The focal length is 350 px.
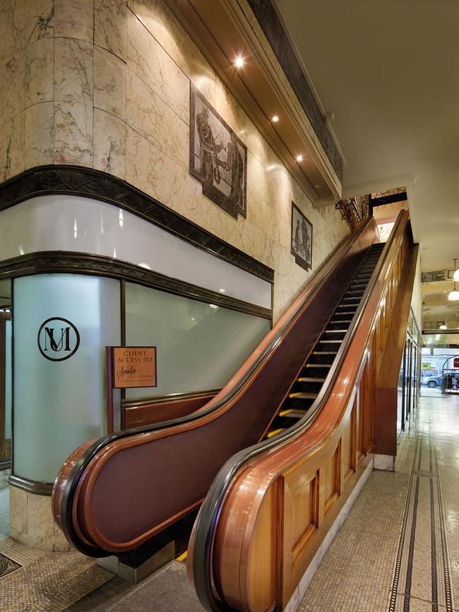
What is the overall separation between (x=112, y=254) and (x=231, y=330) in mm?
1826

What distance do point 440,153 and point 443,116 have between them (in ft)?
3.19

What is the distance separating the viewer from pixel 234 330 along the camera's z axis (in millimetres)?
4004

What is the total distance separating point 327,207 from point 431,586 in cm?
685

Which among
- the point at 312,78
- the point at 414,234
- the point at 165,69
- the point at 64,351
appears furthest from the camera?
the point at 414,234

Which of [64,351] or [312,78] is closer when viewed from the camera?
[64,351]

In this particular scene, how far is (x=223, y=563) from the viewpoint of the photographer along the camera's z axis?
1235 millimetres

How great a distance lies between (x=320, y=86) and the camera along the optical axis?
4863 millimetres

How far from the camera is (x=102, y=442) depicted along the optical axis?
5.95 feet

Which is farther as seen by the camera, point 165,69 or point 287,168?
point 287,168

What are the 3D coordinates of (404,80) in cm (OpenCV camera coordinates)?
(229, -295, 459)

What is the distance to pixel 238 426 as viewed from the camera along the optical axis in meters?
2.97

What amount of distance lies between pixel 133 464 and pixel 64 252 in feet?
4.57

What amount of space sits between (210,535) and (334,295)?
507 cm

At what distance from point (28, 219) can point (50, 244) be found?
11.2 inches

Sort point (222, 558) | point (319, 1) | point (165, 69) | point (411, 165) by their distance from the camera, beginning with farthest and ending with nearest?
point (411, 165) → point (319, 1) → point (165, 69) → point (222, 558)

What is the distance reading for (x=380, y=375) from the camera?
3.85m

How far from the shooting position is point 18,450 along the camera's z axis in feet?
8.04

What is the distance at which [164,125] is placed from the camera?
3.00 metres

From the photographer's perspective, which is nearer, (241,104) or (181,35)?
(181,35)

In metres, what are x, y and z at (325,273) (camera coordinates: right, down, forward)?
(1.53, -0.52, 5.61)

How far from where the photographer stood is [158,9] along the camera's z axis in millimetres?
2936

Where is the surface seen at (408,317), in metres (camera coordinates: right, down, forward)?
(2.69, 0.17, 5.26)
